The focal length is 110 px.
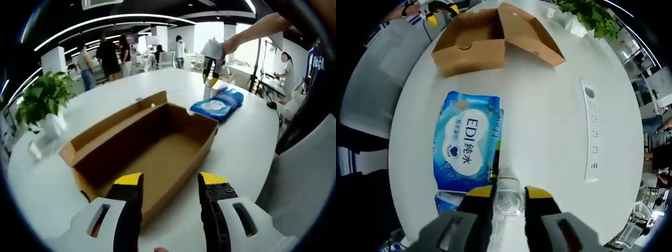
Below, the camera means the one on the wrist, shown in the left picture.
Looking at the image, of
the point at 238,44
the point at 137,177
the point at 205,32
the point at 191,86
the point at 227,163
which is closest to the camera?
the point at 137,177

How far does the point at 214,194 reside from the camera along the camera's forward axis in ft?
0.221

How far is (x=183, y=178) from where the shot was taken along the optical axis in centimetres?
18.2

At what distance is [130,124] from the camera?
0.768 feet

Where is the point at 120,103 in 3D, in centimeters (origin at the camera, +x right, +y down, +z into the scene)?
(-25.1, -10.4, 49.7)

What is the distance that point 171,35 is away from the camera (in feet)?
15.710

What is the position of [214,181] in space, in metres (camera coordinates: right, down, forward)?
(0.039, 0.050, 0.085)

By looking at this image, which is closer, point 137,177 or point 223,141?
point 137,177

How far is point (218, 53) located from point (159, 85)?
0.445m

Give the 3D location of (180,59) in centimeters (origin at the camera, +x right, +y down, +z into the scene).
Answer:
(30.9, -221.7, 330.9)

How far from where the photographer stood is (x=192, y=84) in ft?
2.290

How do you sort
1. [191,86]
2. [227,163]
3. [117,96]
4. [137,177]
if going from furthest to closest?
[191,86]
[117,96]
[227,163]
[137,177]

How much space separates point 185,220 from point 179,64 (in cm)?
393.2

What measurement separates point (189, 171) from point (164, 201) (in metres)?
0.069

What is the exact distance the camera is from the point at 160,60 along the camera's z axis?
265.5 centimetres

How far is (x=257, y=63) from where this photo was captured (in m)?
0.650

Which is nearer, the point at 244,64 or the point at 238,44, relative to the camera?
the point at 238,44

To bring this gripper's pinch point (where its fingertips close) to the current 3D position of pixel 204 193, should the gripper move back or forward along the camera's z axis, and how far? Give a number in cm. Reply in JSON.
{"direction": "back", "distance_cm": 4.9}

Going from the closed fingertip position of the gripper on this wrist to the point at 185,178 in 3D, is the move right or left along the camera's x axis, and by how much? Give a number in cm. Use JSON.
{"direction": "right", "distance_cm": 3.1}

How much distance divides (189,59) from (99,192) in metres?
4.720

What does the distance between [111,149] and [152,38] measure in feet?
13.648

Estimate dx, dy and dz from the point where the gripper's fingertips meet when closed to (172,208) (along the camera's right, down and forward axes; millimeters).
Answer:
(4, 112, 49)

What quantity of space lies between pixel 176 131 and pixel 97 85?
3111 millimetres

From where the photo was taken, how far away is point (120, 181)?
8.4 cm

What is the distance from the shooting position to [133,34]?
2.318 metres

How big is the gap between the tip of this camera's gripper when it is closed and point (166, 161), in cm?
13.8

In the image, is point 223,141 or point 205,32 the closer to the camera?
point 223,141
